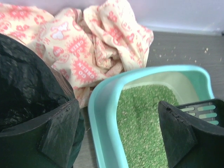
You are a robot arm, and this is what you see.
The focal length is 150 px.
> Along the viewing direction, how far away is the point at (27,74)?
~18.0 cm
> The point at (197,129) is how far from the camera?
~7.1 cm
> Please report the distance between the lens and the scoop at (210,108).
~28.8 cm
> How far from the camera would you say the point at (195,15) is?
~56.3 cm
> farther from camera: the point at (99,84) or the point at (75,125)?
the point at (99,84)
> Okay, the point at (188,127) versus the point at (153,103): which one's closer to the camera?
the point at (188,127)
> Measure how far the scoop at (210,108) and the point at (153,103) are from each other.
~19.4 cm
